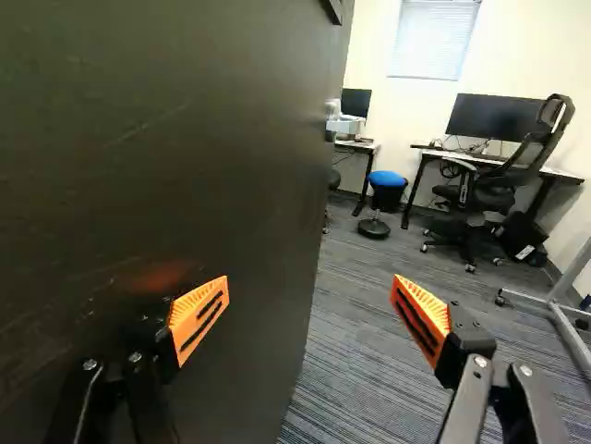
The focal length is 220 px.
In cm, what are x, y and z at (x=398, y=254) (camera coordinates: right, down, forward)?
(81.5, 19.5, 188.6)

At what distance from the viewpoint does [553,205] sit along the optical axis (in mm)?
1938

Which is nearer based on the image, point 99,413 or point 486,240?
point 99,413

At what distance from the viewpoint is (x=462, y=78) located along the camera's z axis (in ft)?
6.835

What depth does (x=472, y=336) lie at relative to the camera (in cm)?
11.4

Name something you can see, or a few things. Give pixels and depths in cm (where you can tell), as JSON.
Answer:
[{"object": "door", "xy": [175, 119]}, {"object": "blue-topped stool", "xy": [386, 179], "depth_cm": 181.7}, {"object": "office chair", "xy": [499, 176], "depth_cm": 150.8}]

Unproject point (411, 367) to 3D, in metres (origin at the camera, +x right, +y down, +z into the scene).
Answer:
(0.504, 0.634, 1.018)

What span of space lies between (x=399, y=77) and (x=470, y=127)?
87.9 centimetres

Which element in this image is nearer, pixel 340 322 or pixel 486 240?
pixel 340 322

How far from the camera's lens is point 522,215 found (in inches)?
84.79

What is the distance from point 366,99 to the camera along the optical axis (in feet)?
7.632

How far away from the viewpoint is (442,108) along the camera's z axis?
2225 mm

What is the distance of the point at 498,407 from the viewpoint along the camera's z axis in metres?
0.104

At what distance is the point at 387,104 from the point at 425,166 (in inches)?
32.02

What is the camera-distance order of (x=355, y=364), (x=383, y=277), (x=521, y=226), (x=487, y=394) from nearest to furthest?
1. (x=487, y=394)
2. (x=355, y=364)
3. (x=383, y=277)
4. (x=521, y=226)

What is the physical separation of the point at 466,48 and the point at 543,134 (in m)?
1.294

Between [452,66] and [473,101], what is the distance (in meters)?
0.453

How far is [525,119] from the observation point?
1828 millimetres
